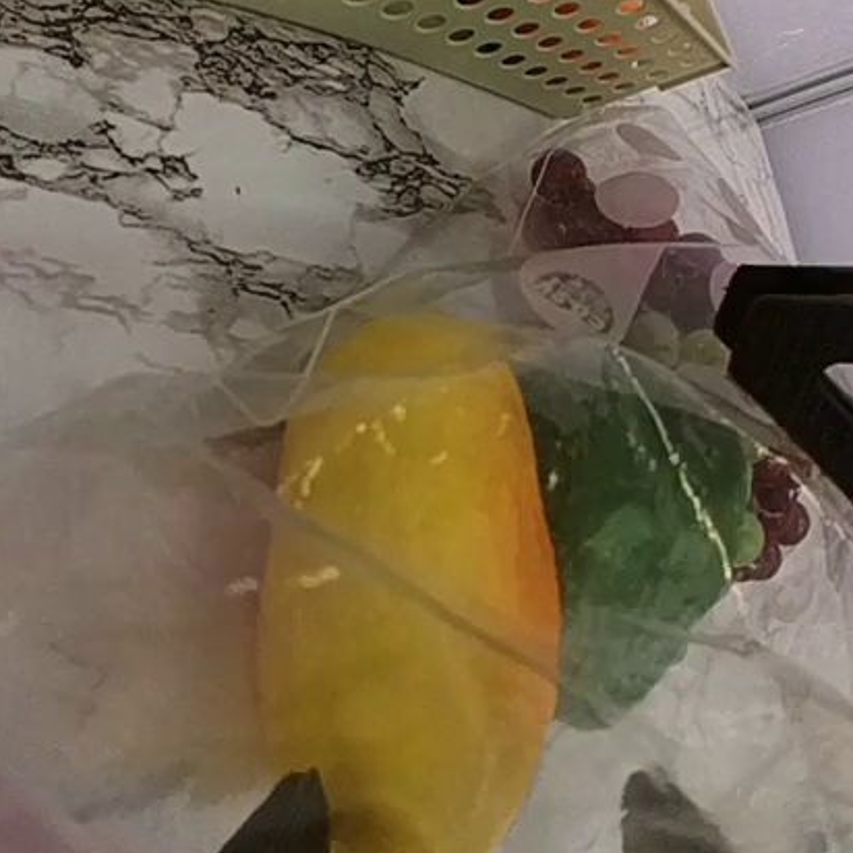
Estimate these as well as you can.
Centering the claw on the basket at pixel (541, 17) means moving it 21 millimeters to the right and 130 millimeters up.
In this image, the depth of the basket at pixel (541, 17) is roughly 193 millimeters.
